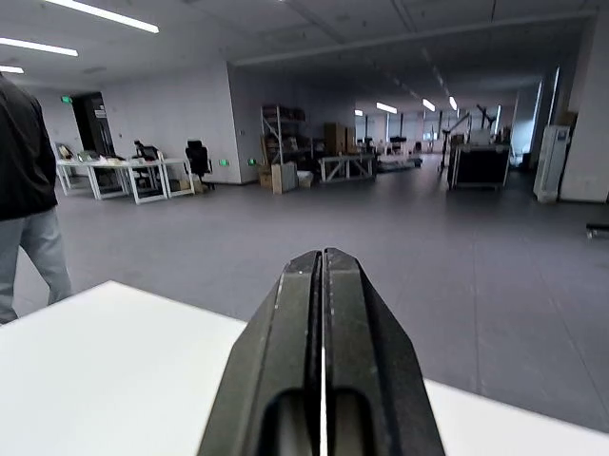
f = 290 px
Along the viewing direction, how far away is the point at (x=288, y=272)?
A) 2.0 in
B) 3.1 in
B
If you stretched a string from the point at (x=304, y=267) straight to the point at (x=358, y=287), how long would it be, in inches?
0.7 in.
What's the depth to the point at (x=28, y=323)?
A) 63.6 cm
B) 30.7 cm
A
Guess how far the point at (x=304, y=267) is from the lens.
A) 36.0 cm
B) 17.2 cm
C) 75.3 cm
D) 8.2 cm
D
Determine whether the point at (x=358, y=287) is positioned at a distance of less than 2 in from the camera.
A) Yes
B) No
B
